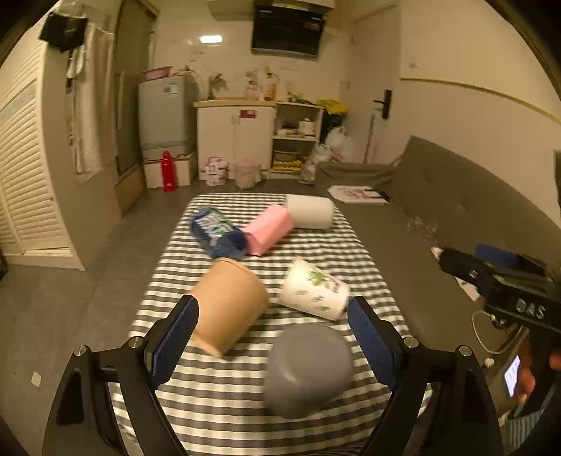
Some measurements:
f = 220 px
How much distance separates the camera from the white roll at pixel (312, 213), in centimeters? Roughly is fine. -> 43
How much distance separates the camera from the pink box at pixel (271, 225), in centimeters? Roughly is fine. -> 38
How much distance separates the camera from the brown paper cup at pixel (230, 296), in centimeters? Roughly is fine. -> 21
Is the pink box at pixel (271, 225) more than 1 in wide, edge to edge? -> Yep
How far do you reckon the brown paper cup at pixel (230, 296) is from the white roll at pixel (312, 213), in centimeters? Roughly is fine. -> 28
